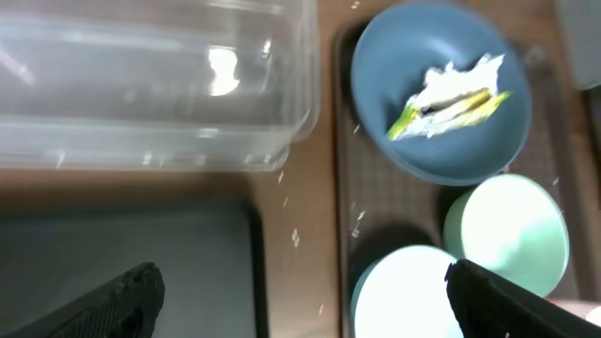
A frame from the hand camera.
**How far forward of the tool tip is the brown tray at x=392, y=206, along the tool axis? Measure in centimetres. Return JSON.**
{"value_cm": 20.3}

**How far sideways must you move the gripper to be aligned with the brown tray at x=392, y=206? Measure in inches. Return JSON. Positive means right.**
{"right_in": 3.8}

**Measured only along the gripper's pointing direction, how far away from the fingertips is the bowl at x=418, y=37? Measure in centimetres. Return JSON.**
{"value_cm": 31.5}

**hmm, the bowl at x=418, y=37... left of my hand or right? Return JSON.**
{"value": "right"}

